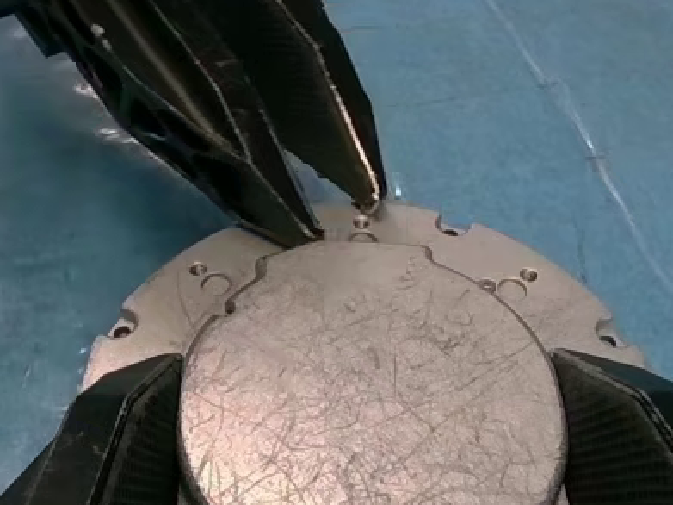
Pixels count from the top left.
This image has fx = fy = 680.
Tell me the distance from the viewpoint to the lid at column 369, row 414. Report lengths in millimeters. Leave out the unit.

89

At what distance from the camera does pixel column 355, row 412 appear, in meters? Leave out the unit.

0.089

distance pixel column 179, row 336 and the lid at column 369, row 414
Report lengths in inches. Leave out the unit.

1.3

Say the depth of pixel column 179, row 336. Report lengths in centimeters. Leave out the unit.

10.3

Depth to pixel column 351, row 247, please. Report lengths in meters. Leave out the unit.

0.110

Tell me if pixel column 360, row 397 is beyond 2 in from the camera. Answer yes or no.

yes

